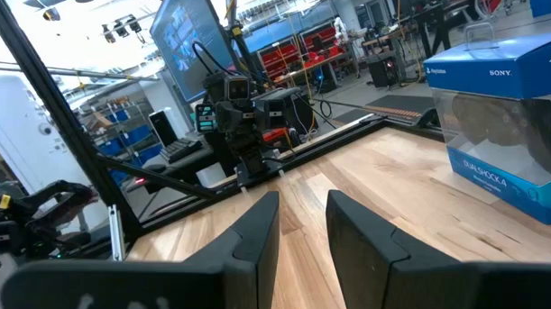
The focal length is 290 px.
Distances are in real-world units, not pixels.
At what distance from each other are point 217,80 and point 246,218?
0.584 meters

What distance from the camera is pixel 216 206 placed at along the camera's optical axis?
0.746 meters

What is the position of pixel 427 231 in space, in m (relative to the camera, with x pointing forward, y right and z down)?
(0.368, 0.193, 0.098)

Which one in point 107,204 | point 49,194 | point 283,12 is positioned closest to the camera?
point 107,204

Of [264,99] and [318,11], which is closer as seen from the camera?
[264,99]

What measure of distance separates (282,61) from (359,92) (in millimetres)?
1486

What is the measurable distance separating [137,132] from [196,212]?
202.21 inches

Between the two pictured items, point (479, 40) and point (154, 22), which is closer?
point (479, 40)

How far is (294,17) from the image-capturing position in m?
5.176

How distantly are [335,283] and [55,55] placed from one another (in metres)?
4.967

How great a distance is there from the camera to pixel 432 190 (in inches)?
17.49

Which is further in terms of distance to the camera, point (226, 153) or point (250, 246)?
point (226, 153)

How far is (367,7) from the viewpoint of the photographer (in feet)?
16.427

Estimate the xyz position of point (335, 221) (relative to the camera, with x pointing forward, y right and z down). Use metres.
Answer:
(0.091, 0.019, 0.021)

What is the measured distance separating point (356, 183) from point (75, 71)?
16.711 ft

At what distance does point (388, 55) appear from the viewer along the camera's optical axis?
4732 mm

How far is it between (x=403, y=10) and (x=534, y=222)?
489.2cm

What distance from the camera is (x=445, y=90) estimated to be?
1.271 feet

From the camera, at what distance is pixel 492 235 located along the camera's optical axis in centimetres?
32.2

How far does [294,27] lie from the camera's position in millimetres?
5191

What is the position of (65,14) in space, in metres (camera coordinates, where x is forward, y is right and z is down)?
(3.823, -2.773, -1.844)

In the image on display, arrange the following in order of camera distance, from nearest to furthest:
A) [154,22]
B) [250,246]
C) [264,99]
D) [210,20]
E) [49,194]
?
[250,246], [264,99], [49,194], [210,20], [154,22]

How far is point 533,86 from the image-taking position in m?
0.263
